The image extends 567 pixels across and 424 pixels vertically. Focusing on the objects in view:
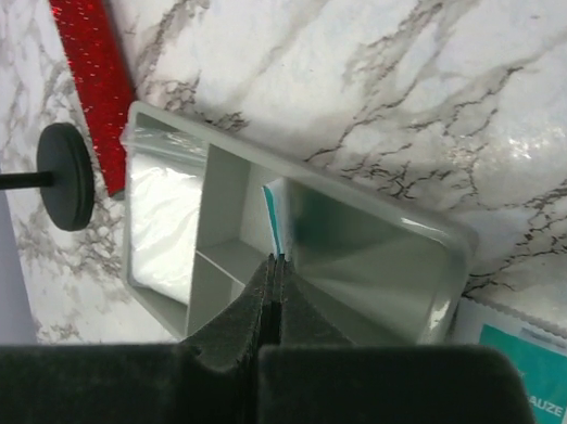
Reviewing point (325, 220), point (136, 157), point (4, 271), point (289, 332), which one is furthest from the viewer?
point (4, 271)

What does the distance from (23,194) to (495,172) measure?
23.99 inches

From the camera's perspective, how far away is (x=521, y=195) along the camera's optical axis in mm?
160

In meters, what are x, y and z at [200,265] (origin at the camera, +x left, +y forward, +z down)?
(0.050, 0.261, 0.032)

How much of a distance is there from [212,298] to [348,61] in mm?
168

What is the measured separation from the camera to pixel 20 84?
1.750 ft

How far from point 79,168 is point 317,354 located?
0.434m

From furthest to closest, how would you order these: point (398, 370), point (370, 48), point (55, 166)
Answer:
1. point (55, 166)
2. point (370, 48)
3. point (398, 370)

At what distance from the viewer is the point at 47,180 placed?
1.443 ft

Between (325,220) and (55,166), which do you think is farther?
(55,166)

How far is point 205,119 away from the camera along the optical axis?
28.8cm

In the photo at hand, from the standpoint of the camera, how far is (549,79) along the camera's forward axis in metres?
0.149

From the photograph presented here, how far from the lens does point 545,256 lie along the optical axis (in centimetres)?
15.7

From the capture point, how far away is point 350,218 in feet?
0.702

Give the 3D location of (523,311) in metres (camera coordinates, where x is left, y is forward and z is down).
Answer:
(-0.095, 0.165, 0.040)

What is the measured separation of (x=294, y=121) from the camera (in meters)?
0.235

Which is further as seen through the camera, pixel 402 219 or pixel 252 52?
pixel 252 52

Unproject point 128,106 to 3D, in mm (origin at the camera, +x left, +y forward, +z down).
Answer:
(117, 324, -79)

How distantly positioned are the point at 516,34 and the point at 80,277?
0.477 meters

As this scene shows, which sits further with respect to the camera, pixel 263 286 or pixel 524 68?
pixel 524 68

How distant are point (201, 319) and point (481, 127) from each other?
203 mm

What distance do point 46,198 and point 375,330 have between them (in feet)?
1.339

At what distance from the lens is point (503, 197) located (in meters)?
0.165
